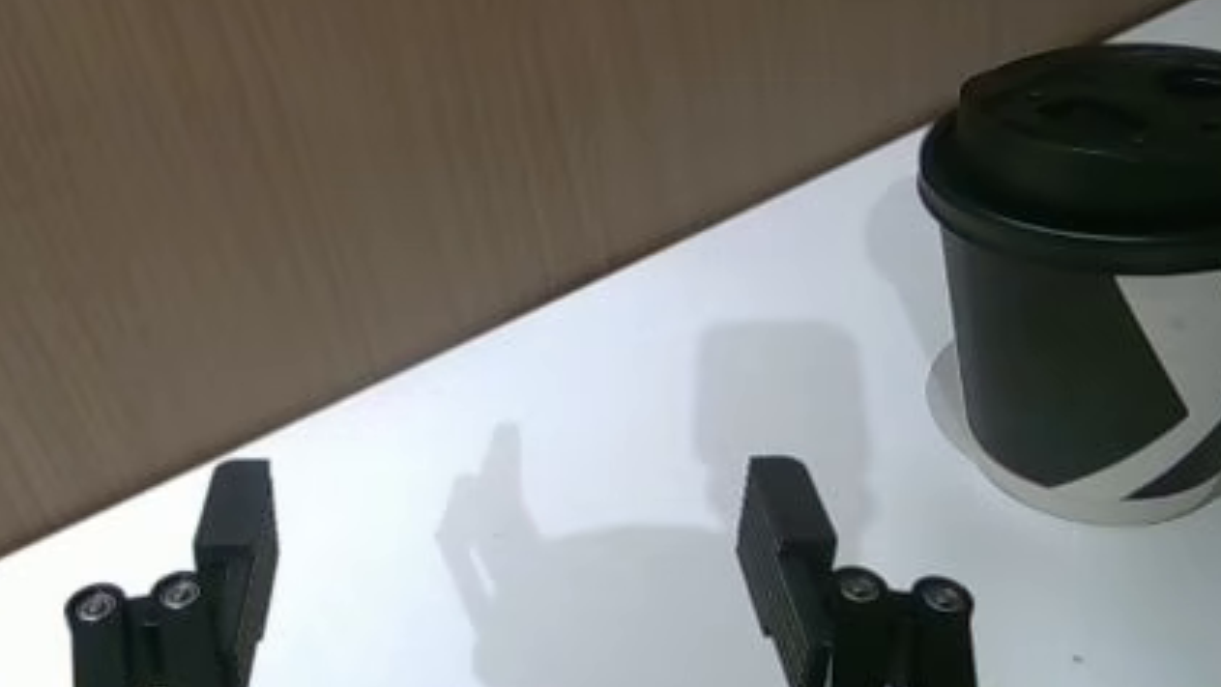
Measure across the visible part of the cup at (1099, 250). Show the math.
True span ≈ 12.2 cm
Edges: (997, 484), (1188, 48)
Span in pixels = √((1188 − 997)² + (484 − 48)²) = 476 px
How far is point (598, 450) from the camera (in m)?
0.36
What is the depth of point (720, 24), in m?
0.44
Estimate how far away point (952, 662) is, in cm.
14.0
